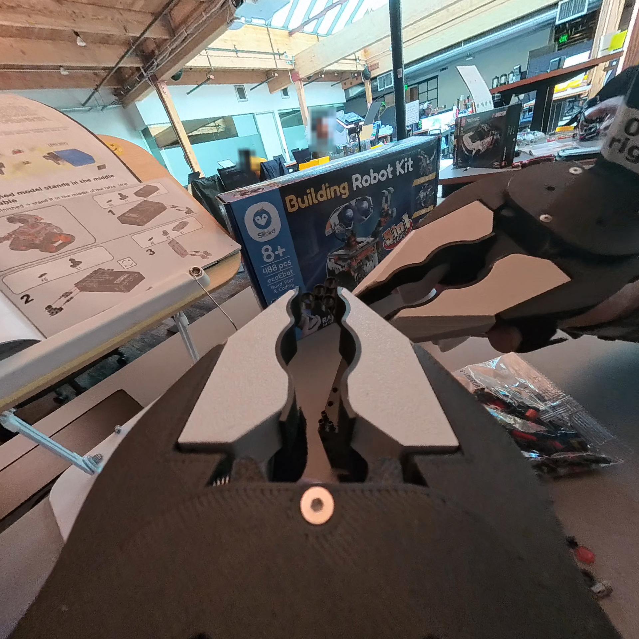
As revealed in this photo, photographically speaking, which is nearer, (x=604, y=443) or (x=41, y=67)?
(x=604, y=443)

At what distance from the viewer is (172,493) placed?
54 mm

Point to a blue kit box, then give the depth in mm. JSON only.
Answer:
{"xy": [328, 224], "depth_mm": 362}

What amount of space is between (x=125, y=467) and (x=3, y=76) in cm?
835.6

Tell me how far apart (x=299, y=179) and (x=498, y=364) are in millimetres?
311

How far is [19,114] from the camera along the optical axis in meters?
0.297

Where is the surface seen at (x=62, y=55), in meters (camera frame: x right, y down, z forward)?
(-4.231, -4.335, 4.406)

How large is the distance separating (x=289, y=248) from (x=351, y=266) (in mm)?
108

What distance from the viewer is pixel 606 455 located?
0.203 m

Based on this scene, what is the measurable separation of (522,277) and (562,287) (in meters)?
0.016

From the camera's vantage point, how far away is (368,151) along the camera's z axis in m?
0.406

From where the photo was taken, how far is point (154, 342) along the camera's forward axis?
211.3 cm

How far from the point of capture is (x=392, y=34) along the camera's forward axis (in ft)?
3.789

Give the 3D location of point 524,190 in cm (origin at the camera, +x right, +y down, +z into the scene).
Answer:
(11.5, -7.2, 15.0)

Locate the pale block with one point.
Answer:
[338,382]

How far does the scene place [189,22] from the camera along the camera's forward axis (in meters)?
4.304

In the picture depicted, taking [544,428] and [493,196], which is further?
[544,428]

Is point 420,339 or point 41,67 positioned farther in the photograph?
point 41,67

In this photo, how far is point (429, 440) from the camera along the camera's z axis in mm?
64

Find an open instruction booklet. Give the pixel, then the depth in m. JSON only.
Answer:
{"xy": [103, 235], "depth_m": 0.250}

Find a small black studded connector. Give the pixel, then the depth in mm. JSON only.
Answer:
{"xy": [319, 293], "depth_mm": 151}
